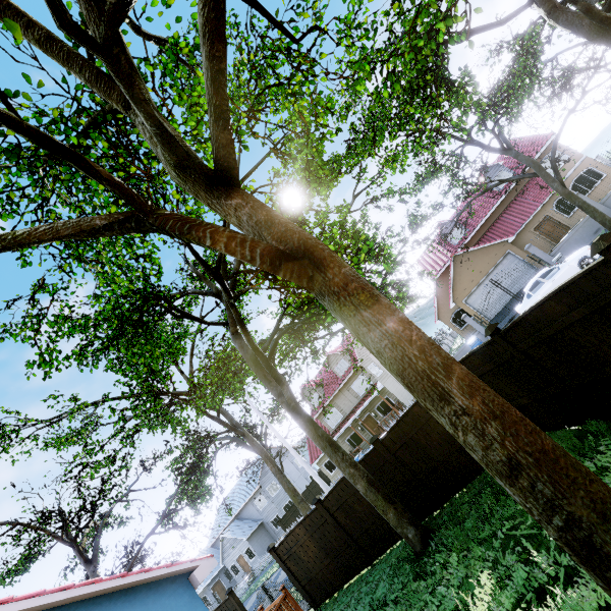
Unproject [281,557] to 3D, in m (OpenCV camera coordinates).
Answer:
(-0.92, 9.58, 12.45)

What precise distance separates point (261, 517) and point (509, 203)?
1784 inches

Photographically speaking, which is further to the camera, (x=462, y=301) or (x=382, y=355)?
(x=462, y=301)

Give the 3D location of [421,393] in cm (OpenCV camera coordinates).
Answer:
(90, 69, 256)

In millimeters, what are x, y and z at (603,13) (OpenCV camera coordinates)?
(6441, -6320, 7079)

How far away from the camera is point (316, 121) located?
6692mm

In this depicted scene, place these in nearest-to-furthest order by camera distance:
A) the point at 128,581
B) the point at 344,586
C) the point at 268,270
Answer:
the point at 268,270
the point at 128,581
the point at 344,586

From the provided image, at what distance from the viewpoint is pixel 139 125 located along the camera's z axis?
3.97 meters

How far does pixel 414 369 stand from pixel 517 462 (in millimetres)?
868

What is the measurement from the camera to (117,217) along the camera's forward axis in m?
3.27

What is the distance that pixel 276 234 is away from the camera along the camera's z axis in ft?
10.6

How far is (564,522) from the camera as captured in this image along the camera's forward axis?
207 centimetres

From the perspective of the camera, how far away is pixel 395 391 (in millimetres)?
31429

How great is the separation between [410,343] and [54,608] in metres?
8.95

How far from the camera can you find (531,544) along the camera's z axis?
18.2ft

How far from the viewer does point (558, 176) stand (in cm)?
1816

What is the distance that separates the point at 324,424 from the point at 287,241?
34.0 metres

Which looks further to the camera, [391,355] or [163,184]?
[163,184]

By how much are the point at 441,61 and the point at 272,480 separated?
4604cm

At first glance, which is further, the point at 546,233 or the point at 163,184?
the point at 546,233

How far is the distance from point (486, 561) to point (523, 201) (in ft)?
101

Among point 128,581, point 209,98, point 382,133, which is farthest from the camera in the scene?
point 382,133

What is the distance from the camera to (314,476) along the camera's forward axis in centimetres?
1544
